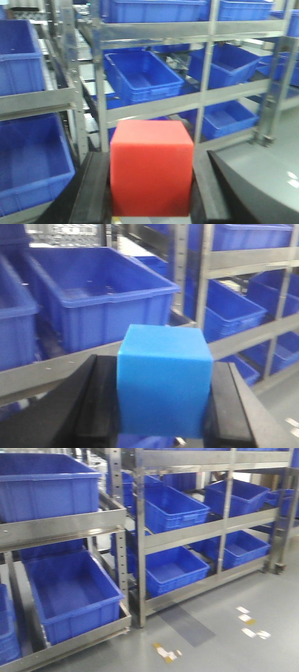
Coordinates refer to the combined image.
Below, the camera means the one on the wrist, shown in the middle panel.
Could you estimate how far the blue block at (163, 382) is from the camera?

Approx. 9.3 centimeters

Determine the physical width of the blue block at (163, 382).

Approx. 3.2 centimeters

